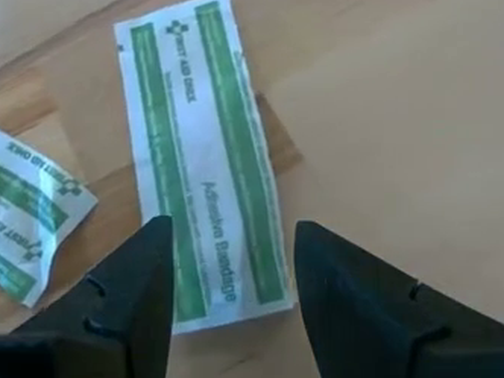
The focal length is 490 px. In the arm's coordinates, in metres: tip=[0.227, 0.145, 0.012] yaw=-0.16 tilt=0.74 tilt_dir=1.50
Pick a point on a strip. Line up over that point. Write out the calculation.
Strip: at (198, 151)
Spot straight below the gripper: (239, 248)
Gap right in the image: about -0.009 m
Gap up in the image: about 0.026 m
Image right, in the arm's axes = (cos(yaw), sin(yaw)) = (cos(-0.16), sin(-0.16)) = (0.987, -0.159)
Image up, in the arm's axes = (-sin(yaw), cos(yaw)) = (0.159, 0.987)
Move = gap right * image right + gap up * image up = -0.009 * (0.987, -0.159) + 0.026 * (0.159, 0.987) = (-0.005, 0.027) m
Goal = tip + move = (0.227, 0.145) + (-0.005, 0.027) = (0.222, 0.172) m
Distance to move = sqrt((-0.005)^2 + 0.027^2) = 0.027 m
Lined up already (within 0.02 m)? 0.027 >= 0.02, so no
